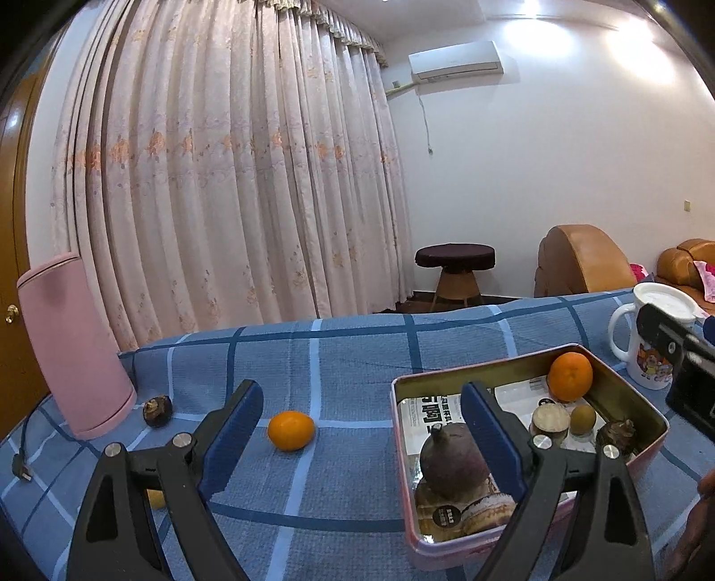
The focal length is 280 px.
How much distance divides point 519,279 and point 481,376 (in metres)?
2.382

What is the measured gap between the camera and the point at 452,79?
1722 mm

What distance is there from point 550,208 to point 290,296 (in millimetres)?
2143

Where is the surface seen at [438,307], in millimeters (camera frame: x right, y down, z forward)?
(621, -3, 2118)

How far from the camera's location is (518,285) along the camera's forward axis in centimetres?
220.2

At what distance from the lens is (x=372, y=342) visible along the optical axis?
11.46 inches

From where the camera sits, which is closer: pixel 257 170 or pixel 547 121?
pixel 257 170

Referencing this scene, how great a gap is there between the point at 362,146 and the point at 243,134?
42.05 inches

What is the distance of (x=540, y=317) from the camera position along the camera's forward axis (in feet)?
0.892

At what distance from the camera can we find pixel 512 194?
6.357 feet

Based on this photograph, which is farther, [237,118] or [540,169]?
[540,169]

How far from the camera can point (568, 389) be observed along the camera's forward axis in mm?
192

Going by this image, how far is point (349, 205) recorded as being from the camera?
1779mm

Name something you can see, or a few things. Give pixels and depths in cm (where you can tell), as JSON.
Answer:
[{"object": "dark wrinkled fruit", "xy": [618, 436]}, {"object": "pink cylinder", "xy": [73, 347]}, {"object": "tin tray", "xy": [643, 405]}, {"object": "blue checked counter", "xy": [357, 358], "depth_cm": 28.4}, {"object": "large purple round fruit", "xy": [451, 463], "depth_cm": 14.0}, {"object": "dark small fruit", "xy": [157, 410], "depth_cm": 23.9}]

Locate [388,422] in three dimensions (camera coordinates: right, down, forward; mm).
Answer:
(27, 106, 240)

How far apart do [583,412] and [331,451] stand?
0.219 metres

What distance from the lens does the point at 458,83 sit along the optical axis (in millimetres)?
1715
